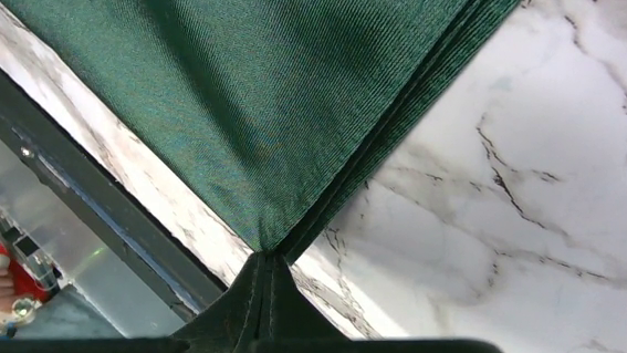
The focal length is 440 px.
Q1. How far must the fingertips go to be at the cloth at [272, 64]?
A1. 0.067 metres

